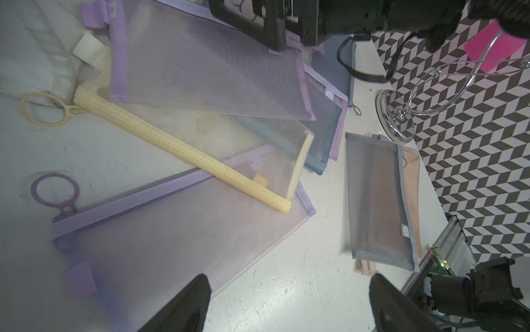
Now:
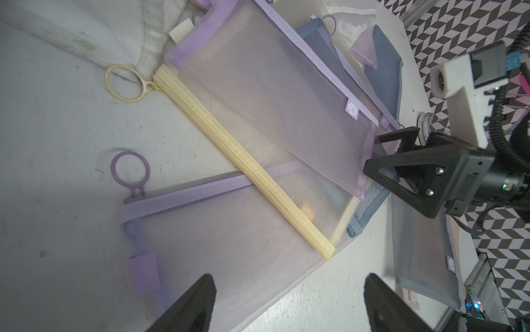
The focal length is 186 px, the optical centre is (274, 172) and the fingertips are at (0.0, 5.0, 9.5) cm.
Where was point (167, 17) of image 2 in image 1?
[65, 41]
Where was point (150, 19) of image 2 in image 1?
[48, 46]
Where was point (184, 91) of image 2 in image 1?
[109, 106]
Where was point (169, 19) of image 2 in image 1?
[69, 40]
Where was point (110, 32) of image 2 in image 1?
[19, 64]
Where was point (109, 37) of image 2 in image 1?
[18, 68]
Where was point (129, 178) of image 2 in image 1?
[57, 198]
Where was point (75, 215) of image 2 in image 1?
[1, 240]
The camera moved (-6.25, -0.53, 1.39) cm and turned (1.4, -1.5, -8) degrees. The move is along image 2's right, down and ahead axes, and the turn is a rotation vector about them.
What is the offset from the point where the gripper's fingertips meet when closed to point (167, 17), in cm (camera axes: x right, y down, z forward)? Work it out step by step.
Same point in image 1: (65, 41)
Lens distortion: small
Without the rotation = (65, 41) rotated by (-1.4, 1.5, 8) degrees = (98, 25)
Disparity in x = 98 - 167 = -69 px
Pixels from centre = 98 - 274 = -176 px
Depth = (focal length × move right - pixels from centre × move ahead) / disparity = (186 × (-6.25) - (-176) × 1.39) / (-69) = (-1162.5 - (-244.64)) / (-69) = -917.86 / (-69) = 13.3 cm
Right of the camera ≈ -7.7 cm
Down from the camera ≈ -10.5 cm
From the fingertips = (right, down, depth) - fingertips = (-7.7, -10.5, 13.3) - (0.0, 5.0, 9.5) = (-7.7, -15.5, 3.8) cm
Between the fingers? no
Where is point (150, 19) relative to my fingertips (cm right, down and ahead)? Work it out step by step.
Same point in image 1: (48, 46)
Lens distortion: small
Without the rotation = (48, 46) rotated by (-1.4, 1.5, 8) degrees = (82, 28)
Disparity in x = 82 - 150 = -68 px
Pixels from centre = 82 - 274 = -192 px
Depth = (focal length × move right - pixels from centre × move ahead) / disparity = (186 × (-6.25) - (-192) × 1.39) / (-68) = (-1162.5 - (-266.88)) / (-68) = -895.62 / (-68) = 13.2 cm
Right of the camera ≈ -8.9 cm
Down from the camera ≈ -10.3 cm
From the fingertips = (right, down, depth) - fingertips = (-8.9, -10.3, 13.2) - (0.0, 5.0, 9.5) = (-8.9, -15.3, 3.7) cm
Between the fingers? no
